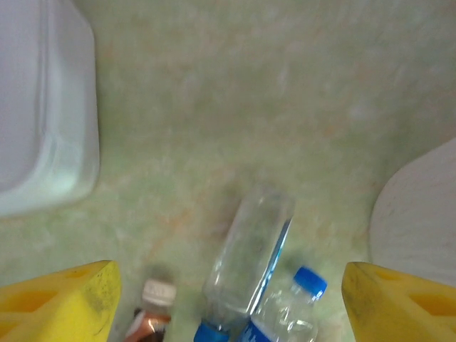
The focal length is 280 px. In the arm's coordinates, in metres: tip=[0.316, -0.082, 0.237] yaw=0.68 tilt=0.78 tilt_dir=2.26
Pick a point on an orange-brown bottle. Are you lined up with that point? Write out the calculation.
Orange-brown bottle: at (147, 328)
Going straight down, the gripper lands at: (233, 251)
Error right in the image ≈ -0.078 m
Error up in the image ≈ -0.069 m
Image right, in the arm's axes = (cos(yaw), sin(yaw)) = (cos(0.68), sin(0.68)) = (0.778, 0.629)
Image up, in the arm's axes = (-sin(yaw), cos(yaw)) = (-0.629, 0.778)
Move = error right * image right + error up * image up = -0.078 * (0.778, 0.629) + (-0.069) * (-0.629, 0.778) = (-0.017, -0.103) m
Goal = tip + move = (0.316, -0.082) + (-0.017, -0.103) = (0.299, -0.185) m
Distance to move = sqrt((-0.017)^2 + (-0.103)^2) = 0.104 m
Lined up (within 0.02 m)? 0.104 >= 0.02, so no
